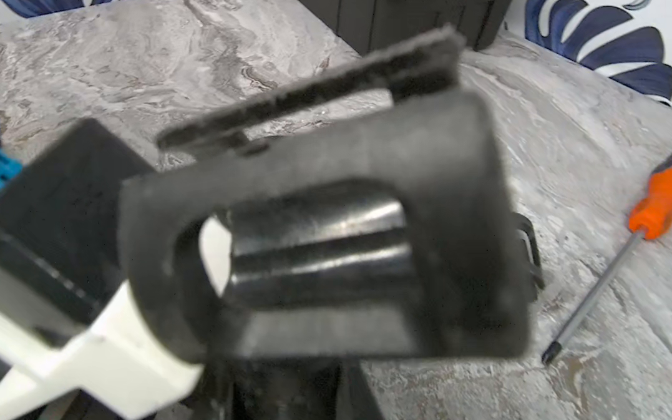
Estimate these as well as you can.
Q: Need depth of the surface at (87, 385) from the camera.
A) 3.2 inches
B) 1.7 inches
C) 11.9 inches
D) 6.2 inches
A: A
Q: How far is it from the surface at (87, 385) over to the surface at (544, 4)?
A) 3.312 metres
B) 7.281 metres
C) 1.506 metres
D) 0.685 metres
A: D
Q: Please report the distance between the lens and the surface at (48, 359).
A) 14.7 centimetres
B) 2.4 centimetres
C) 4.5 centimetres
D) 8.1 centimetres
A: D
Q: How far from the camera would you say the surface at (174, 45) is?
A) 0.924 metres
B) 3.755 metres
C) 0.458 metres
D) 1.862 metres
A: C
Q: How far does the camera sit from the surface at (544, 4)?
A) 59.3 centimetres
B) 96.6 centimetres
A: A
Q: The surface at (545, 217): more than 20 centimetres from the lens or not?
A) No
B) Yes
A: B
